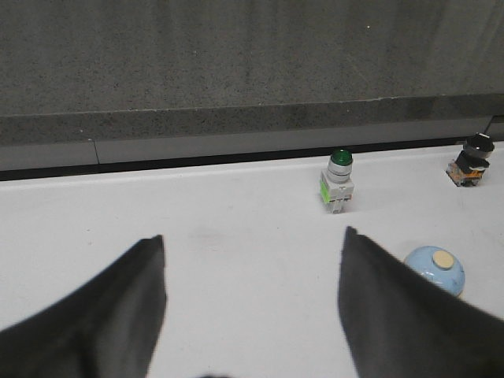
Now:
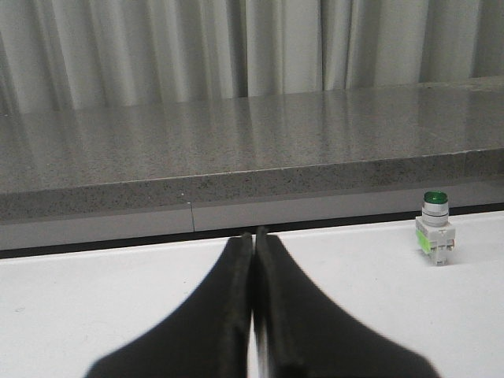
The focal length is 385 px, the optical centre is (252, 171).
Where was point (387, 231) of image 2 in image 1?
[296, 171]
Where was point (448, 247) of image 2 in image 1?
[345, 199]
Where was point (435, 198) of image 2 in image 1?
[341, 159]
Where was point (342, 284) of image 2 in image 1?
[246, 234]
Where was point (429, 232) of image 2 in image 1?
[330, 188]
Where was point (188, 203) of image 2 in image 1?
[89, 140]
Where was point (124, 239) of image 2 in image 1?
[17, 171]
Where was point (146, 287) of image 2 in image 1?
[45, 235]
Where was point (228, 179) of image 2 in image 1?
[135, 117]
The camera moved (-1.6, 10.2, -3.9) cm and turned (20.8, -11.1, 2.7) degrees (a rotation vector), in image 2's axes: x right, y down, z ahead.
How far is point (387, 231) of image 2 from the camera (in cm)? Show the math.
Match in image 1: (296, 171)
Lens distortion: small
Corrected for the turn = (296, 171) rotated by (-20.8, 11.1, -2.7) degrees = (385, 317)
Parallax in y = 317 - 231 = 86 px
Pixels from centre = 317 - 171 = 146 px
Depth = (focal length × move down - pixels from centre × move ahead) / parallax = (385 × 10.2 - 146 × (-3.9)) / 86 = (3927 - (-569.4)) / 86 = 4496.4 / 86 = 52.3 cm
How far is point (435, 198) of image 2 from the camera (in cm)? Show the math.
Match in image 1: (341, 159)
Lens distortion: small
Corrected for the turn = (341, 159) rotated by (-20.8, 11.1, -2.7) degrees = (436, 302)
Parallax in y = 302 - 198 = 104 px
Pixels from centre = 302 - 171 = 131 px
Depth = (focal length × move down - pixels from centre × move ahead) / parallax = (385 × 10.2 - 131 × (-3.9)) / 104 = (3927 - (-510.9)) / 104 = 4437.9 / 104 = 42.7 cm
